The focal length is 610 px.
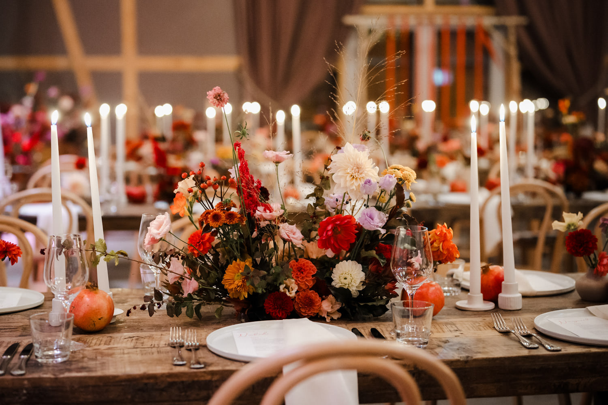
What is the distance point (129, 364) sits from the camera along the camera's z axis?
3.38 ft

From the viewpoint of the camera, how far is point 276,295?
1261mm

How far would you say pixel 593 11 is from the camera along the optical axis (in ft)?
20.3

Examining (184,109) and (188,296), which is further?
(184,109)

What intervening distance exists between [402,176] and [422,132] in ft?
14.9

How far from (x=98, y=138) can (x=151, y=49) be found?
0.96m

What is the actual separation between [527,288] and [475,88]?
16.4 ft

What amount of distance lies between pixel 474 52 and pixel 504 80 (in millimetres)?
406

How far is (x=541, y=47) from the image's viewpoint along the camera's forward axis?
20.0 feet

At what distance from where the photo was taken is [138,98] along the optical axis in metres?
5.69

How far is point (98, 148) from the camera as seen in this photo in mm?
5082

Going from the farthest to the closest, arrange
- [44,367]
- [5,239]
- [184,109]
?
[184,109], [5,239], [44,367]

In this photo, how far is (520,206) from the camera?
2822 millimetres

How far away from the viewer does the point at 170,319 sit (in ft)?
4.35

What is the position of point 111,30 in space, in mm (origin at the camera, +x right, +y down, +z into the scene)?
(-1766, -1576, 5645)

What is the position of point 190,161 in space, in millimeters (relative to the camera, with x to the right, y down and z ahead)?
(-624, -226, 3375)

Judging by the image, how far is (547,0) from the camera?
239 inches

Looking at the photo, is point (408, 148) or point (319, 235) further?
point (408, 148)

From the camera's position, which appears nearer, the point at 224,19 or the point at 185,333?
the point at 185,333

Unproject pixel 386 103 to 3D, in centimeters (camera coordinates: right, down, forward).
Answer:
(18, -21, 131)

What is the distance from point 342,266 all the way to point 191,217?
0.32 meters

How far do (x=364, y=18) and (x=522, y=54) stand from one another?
5.32ft

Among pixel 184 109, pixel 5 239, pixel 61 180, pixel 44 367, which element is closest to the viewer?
pixel 44 367
